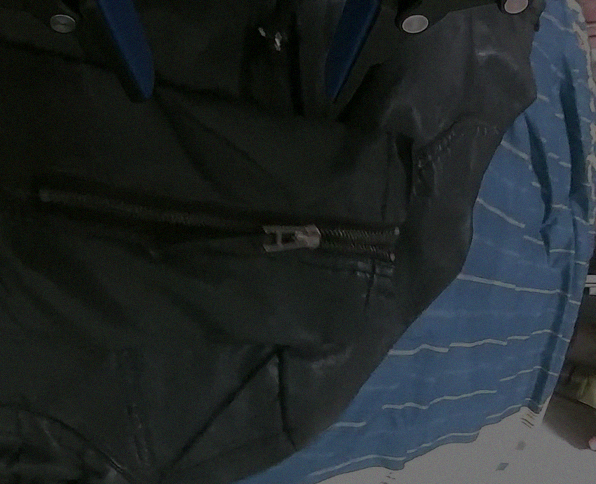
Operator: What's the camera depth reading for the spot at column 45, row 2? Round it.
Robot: Approx. 5cm.
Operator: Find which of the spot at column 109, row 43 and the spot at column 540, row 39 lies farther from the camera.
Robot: The spot at column 540, row 39.
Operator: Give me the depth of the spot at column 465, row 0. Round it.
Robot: Approx. 6cm.
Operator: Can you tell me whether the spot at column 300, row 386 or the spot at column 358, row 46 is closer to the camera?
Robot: The spot at column 358, row 46.
